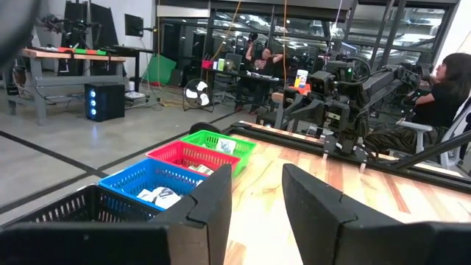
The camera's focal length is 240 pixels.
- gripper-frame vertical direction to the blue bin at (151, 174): down
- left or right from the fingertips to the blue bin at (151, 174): left
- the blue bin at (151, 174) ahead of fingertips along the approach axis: 0.28 metres
